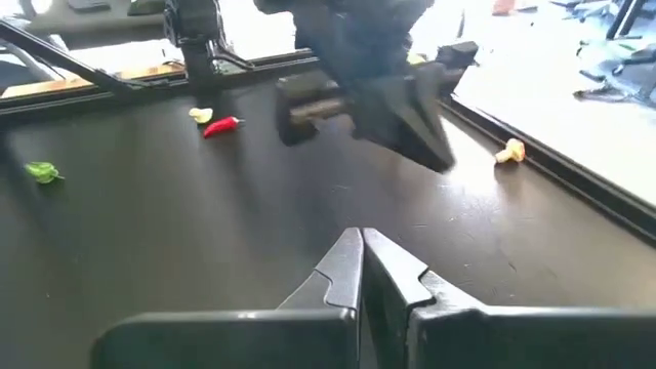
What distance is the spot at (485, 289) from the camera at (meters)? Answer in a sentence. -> The distance from the camera to the spot at (485, 289) is 0.297 meters.
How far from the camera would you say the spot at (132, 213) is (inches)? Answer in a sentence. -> From the lens, the spot at (132, 213) is about 14.8 inches away.
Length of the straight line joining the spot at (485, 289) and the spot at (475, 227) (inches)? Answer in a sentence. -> The spot at (485, 289) and the spot at (475, 227) are 3.1 inches apart.
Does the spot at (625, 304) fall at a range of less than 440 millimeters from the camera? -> yes
